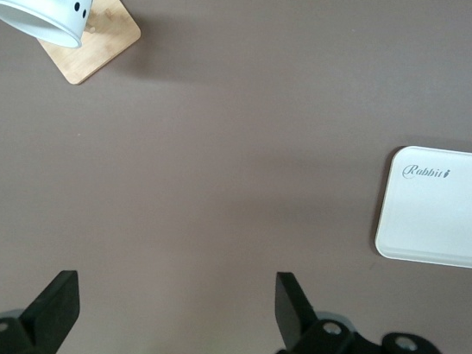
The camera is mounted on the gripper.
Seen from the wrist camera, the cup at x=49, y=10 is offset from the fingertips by 13.5 cm left.
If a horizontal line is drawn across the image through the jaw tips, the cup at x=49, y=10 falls above it.
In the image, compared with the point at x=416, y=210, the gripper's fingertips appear lower.
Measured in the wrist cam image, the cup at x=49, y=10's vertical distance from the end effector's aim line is 19.6 cm up.
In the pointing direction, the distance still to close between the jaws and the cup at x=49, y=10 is 17.6 cm.
